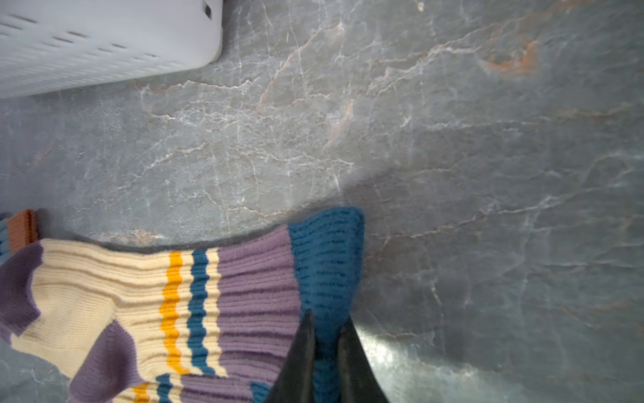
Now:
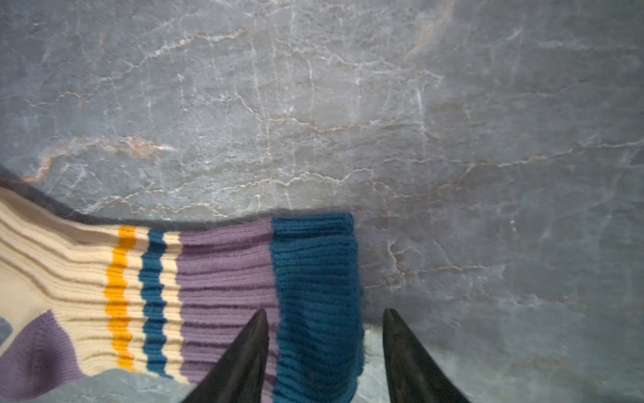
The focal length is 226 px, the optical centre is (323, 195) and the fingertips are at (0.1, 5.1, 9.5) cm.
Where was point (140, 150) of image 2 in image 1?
[143, 240]
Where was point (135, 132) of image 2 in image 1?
[140, 226]
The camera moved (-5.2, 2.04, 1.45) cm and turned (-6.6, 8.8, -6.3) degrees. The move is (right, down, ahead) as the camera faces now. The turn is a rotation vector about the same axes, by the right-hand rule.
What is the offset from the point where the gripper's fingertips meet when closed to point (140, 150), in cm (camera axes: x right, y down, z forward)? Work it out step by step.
Same point in image 1: (143, 240)
Lens distortion: small
With the camera's turn undone = (143, 240) rotated by (6.6, -8.8, 6.3) degrees = (78, 193)
Parallax in x = 78 - 140 = -62 px
Pixels from centre = 78 - 323 = -245 px
Depth = (focal length * move right - pixels from centre * move ahead) / parallax = (226 * (-5.2) - (-245) * 1.45) / (-62) = (-1175.2 - (-355.25)) / (-62) = -819.95 / (-62) = 13.2 cm
Right of the camera ≈ -10.7 cm
Down from the camera ≈ -2.5 cm
From the fingertips = (right, down, depth) - fingertips = (-10.7, -2.5, 13.2) - (0.1, 5.1, 9.5) = (-10.8, -7.6, 3.7) cm
Would closing now pinch that exact spot? no
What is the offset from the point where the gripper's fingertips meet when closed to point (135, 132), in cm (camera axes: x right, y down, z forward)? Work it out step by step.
Same point in image 1: (140, 226)
Lens distortion: small
With the camera's turn undone = (140, 226) rotated by (6.6, -8.8, 6.3) degrees = (74, 177)
Parallax in x = 74 - 135 = -61 px
Pixels from centre = 74 - 323 = -249 px
Depth = (focal length * move right - pixels from centre * move ahead) / parallax = (226 * (-5.2) - (-249) * 1.45) / (-61) = (-1175.2 - (-361.05)) / (-61) = -814.15 / (-61) = 13.3 cm
Right of the camera ≈ -11.1 cm
Down from the camera ≈ -3.5 cm
From the fingertips = (right, down, depth) - fingertips = (-11.1, -3.5, 13.3) - (0.1, 5.1, 9.5) = (-11.2, -8.6, 3.8) cm
Would closing now pinch that exact spot? no
